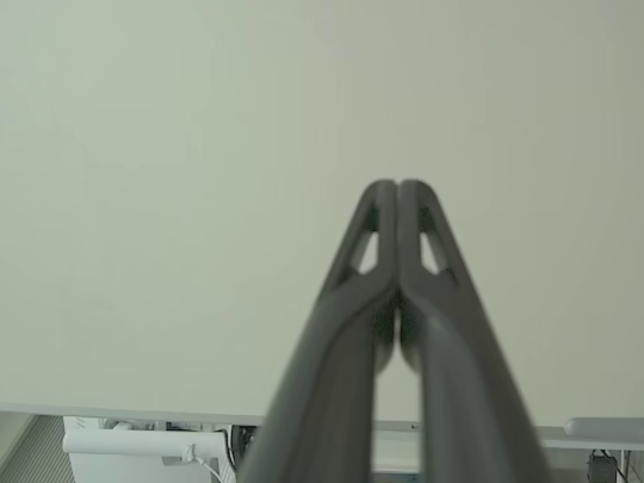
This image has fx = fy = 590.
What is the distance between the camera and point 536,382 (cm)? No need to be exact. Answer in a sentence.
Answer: The estimated depth of point 536,382 from the camera is 98 centimetres.
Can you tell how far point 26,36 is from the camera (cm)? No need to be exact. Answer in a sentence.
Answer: The z-distance from the camera to point 26,36 is 76 centimetres.
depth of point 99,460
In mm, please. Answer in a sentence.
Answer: Measured from the camera, point 99,460 is 1335 millimetres away.
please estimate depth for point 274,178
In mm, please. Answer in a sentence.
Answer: Point 274,178 appears at a camera distance of 829 millimetres.
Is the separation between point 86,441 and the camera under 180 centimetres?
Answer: yes
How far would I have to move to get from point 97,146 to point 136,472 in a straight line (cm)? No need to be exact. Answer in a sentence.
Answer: The distance of point 97,146 from point 136,472 is about 80 centimetres.
